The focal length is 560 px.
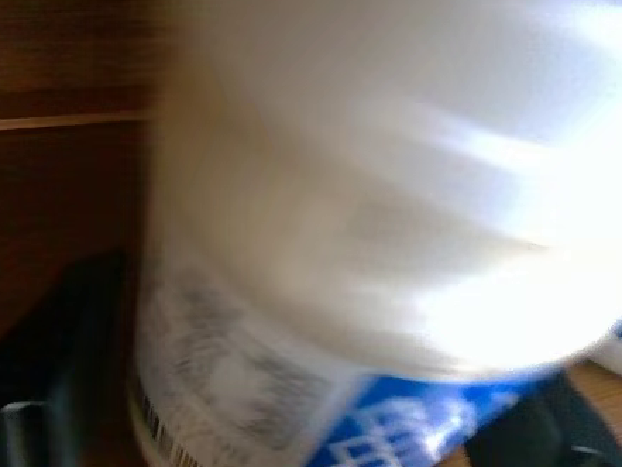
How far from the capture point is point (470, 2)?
0.046 m

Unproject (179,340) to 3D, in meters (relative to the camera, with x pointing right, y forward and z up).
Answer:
(-0.016, 0.066, -0.013)

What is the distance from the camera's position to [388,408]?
64 mm

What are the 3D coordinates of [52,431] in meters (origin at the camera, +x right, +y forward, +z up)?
(-0.033, 0.067, -0.025)

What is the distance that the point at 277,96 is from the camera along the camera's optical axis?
0.168 feet

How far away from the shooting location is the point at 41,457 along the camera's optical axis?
68 millimetres

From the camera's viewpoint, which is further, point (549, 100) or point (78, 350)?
point (78, 350)

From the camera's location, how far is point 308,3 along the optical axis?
1.94 inches

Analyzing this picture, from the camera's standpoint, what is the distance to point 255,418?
0.067 metres

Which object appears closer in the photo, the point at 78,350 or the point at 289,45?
the point at 289,45

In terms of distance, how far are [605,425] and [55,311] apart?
82mm

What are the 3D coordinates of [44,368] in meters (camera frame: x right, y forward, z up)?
(-0.035, 0.069, -0.018)

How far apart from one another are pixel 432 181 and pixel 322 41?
0.016m

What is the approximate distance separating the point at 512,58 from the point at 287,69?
0.061 feet

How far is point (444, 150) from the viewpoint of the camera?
0.050 meters

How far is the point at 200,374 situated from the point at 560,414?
51mm

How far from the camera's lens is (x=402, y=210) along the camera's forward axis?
5.2cm

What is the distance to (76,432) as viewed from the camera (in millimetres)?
74
